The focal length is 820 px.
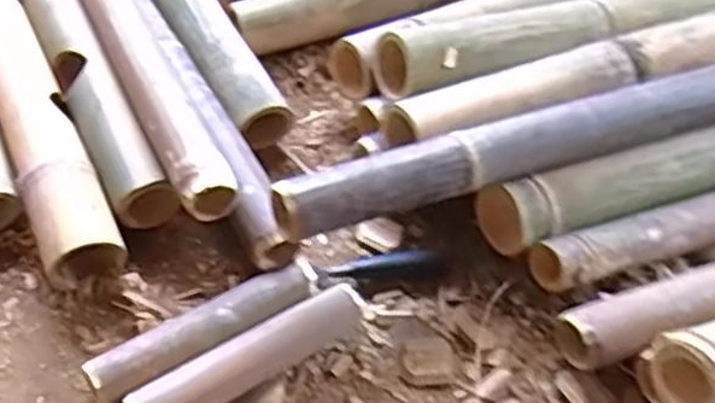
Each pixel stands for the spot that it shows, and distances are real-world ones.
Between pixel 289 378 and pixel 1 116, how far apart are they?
0.423m

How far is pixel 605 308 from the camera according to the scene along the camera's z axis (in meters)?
0.797

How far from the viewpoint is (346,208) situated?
0.738m

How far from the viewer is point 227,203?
2.597 ft

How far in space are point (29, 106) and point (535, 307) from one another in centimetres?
57.3

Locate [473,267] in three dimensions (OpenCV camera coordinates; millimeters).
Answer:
(112, 68, 898)

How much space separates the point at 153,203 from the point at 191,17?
27.4 cm

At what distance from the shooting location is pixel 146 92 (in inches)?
33.76

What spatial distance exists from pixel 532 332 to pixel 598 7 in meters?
0.381

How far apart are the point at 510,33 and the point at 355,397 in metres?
0.415

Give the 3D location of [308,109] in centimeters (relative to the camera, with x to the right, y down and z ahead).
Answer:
(-6.6, -11.5, 103.0)

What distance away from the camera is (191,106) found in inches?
33.68

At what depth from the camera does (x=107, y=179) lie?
0.818 m

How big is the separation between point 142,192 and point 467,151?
315 millimetres

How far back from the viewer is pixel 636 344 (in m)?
0.780

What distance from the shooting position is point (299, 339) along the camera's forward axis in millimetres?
762

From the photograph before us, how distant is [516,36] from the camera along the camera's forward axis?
91.7 cm

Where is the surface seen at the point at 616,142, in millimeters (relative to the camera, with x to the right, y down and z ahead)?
(238, -57, 858)
